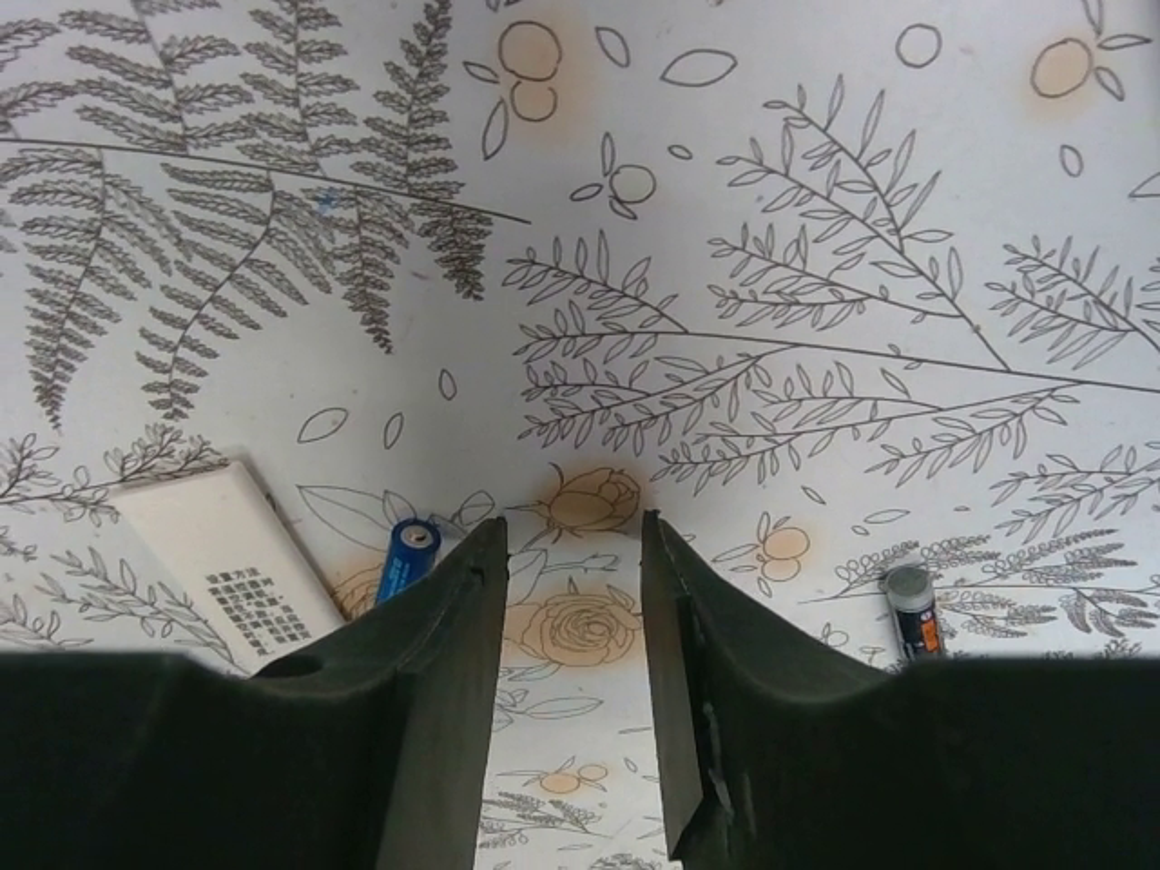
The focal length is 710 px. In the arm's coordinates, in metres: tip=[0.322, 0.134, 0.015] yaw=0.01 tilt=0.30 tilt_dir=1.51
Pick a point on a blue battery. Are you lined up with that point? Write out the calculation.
Blue battery: at (412, 551)
Spot straight below the gripper: (573, 525)
Gap right in the image: about -0.033 m
Gap up in the image: about -0.001 m
Image right, in the arm's axes = (cos(yaw), sin(yaw)) = (cos(0.01), sin(0.01)) = (1.000, 0.010)
Image up, in the arm's axes = (-sin(yaw), cos(yaw)) = (-0.010, 1.000)
Move = gap right * image right + gap up * image up = -0.033 * (1.000, 0.010) + (-0.001) * (-0.010, 1.000) = (-0.033, -0.001) m
Goal = tip + move = (0.322, 0.134) + (-0.033, -0.001) = (0.289, 0.133) m
Distance to move = sqrt((-0.033)^2 + (-0.001)^2) = 0.033 m
Lined up (within 0.02 m)? 0.033 >= 0.02, so no
